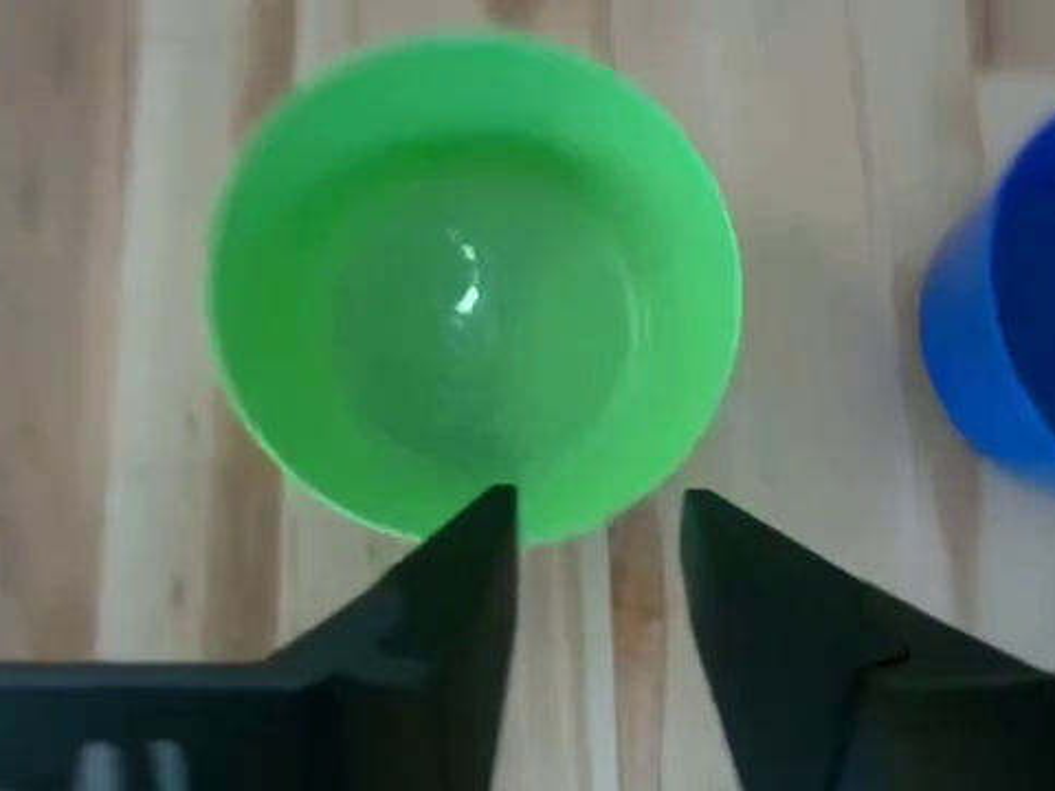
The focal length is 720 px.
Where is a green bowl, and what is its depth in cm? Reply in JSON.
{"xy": [478, 284], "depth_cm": 19.4}
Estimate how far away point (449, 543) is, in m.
0.082
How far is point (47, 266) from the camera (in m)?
0.181
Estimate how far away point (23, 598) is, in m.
0.171
